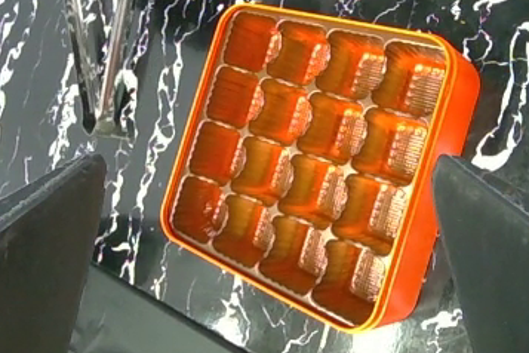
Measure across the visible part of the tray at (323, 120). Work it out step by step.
Actual size ~ 18.3 cm
Edge pixels: (277, 295), (359, 23)
Size in the image = sqrt((359 - 277)**2 + (295 - 23)**2) = 284 px
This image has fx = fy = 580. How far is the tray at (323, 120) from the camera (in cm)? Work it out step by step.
Depth = focal length * actual size / size in the image = 580 * 18.3 / 284 = 37.4 cm
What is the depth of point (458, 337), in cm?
35.5
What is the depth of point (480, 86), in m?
0.377
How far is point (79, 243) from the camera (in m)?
0.130
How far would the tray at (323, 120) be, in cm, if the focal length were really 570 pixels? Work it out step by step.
Depth = focal length * actual size / size in the image = 570 * 18.3 / 284 = 36.7 cm
